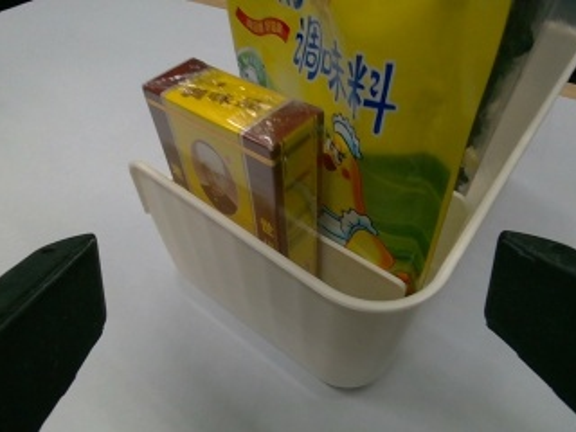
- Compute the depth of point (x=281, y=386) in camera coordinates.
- 18.5 cm
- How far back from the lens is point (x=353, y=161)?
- 12.9 cm
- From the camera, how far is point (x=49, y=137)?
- 32.4 cm
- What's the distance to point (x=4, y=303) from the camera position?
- 5.7 cm
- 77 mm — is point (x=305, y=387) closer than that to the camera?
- no
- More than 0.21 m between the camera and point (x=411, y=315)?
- no
